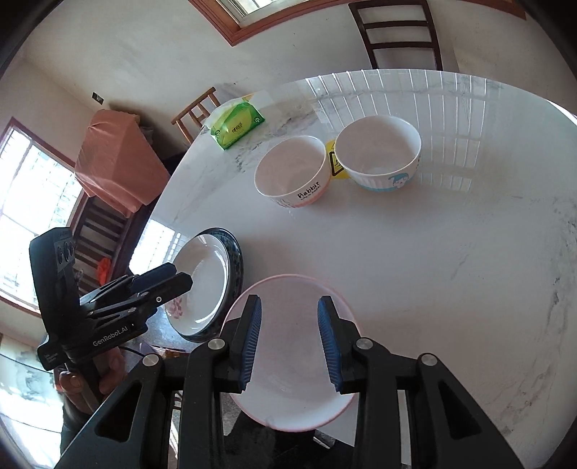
What's the distance from my viewpoint to the surface at column 377, row 105? No need to be exact. Answer: 34 cm
Estimate the real-world distance between the surface at column 134, row 113 and the surface at column 119, row 190. No need to be exact. Answer: 84 cm
80 cm: is the surface at column 134, row 113 farther than that from the camera? Answer: Yes
So how far away from us is the surface at column 170, row 224 in this picture? No need to be exact. Answer: 53 cm
The surface at column 251, row 261 or the surface at column 375, row 266, farther from camera? Answer: The surface at column 251, row 261
Tell me how far into the scene the surface at column 119, row 190 sits, measured from the camera. No need to be exact. Answer: 170 cm
How far back from the lens is the surface at column 141, row 145? No need to be exact. Answer: 169 cm
